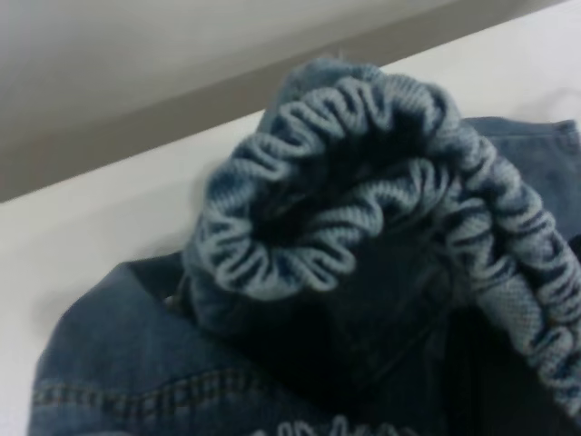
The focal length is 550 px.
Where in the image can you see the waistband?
(363, 210)

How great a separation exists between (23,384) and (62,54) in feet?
0.604

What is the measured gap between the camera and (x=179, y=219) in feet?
1.100

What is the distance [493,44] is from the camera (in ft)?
1.456

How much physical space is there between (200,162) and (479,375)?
0.275m

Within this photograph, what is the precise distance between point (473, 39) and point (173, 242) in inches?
11.19

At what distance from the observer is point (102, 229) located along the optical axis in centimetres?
32.1

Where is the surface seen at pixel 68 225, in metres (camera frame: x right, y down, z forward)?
(-0.129, 0.001, 0.316)

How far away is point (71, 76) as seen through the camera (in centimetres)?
34.9

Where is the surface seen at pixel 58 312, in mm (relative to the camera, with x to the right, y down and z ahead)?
(-129, 48, 304)

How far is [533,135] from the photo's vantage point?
41.3cm

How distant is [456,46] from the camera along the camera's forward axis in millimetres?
432

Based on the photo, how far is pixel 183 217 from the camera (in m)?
0.336

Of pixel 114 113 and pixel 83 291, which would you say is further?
pixel 114 113

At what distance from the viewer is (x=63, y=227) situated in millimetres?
315

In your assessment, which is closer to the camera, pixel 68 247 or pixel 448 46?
pixel 68 247

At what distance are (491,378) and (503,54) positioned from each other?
40.7 cm

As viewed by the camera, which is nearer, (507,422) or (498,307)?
(507,422)
